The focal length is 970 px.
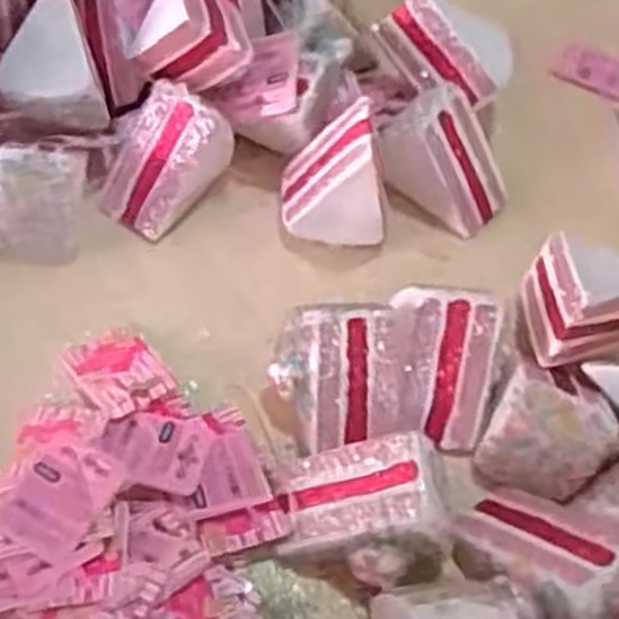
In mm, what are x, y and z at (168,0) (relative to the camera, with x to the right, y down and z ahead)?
(-93, -204, 627)

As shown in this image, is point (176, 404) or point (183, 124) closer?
point (176, 404)

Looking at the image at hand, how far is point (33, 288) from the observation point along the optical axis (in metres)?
0.59

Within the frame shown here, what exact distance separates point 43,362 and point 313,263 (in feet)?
0.62

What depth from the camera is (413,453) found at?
0.50m

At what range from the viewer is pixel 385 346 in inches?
21.94

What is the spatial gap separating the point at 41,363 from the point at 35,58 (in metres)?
0.19

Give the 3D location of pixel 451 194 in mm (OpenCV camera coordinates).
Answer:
(92, -76, 657)

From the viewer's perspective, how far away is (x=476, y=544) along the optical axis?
0.53 meters

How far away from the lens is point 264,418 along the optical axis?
58.1 centimetres

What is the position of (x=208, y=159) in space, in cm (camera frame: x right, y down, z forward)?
(-6.5, -9.6, 61.6)

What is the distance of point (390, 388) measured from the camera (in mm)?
556

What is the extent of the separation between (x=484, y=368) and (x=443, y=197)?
140 mm

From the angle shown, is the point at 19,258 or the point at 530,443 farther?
the point at 19,258

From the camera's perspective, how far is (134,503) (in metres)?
0.51

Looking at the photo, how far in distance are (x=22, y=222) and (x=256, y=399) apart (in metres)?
0.18

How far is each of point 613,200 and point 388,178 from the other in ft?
0.59

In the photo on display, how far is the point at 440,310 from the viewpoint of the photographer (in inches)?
21.90

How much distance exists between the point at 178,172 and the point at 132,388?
0.15 m

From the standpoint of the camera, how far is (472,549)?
52.6 cm
